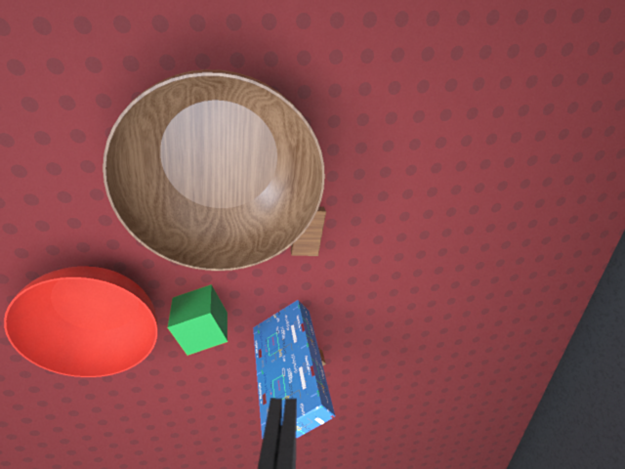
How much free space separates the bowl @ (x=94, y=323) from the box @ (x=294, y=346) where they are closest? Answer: 11.1 centimeters.
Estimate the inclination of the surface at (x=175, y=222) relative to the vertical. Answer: 39°.
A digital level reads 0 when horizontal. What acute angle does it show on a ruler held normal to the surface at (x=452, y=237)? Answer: 90°.
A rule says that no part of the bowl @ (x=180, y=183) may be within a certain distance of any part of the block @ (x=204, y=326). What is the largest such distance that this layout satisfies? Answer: 6.8 centimeters.
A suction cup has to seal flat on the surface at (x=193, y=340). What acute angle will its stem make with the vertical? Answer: 0°.
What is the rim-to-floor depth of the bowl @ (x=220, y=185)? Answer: 5.8 centimeters.
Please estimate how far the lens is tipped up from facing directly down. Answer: 34°.
